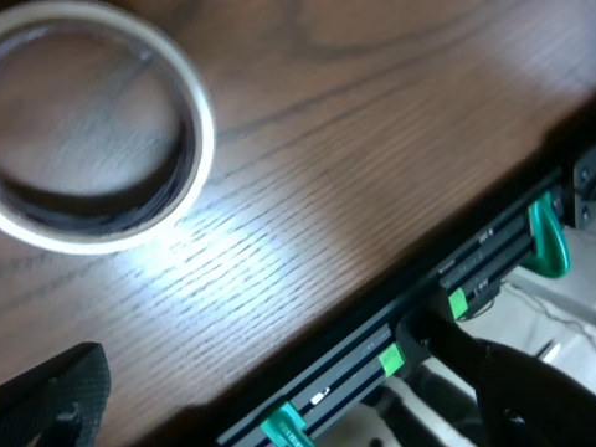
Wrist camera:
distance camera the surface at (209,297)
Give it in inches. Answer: roughly 8.6 inches
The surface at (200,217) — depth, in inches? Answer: roughly 7.9 inches
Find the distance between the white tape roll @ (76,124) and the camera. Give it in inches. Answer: roughly 6.3 inches
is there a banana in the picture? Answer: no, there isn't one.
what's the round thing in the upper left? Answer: it looks like a roll of tape lying flat.
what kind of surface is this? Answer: it's a brown wooden tabletop with visible grain.
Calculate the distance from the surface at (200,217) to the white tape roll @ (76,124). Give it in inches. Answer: roughly 2.7 inches
